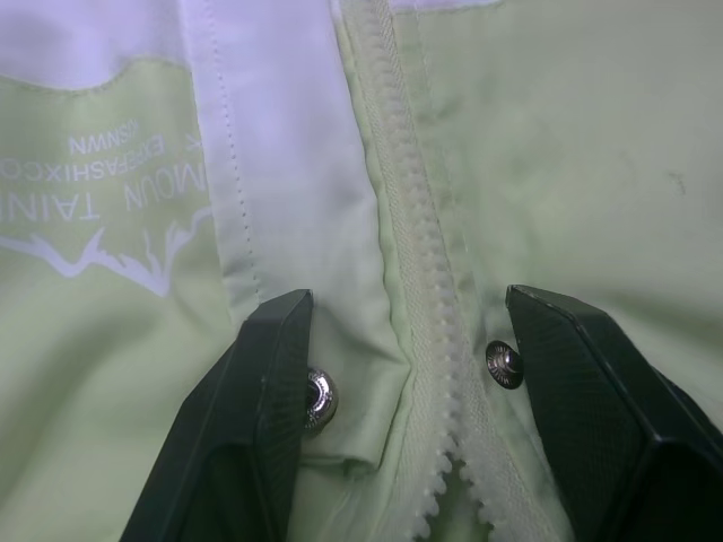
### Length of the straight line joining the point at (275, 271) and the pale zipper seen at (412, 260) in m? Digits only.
0.031

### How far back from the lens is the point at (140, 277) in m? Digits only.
0.101

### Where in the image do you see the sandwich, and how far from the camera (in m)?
No sandwich in this image

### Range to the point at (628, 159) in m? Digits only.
0.107

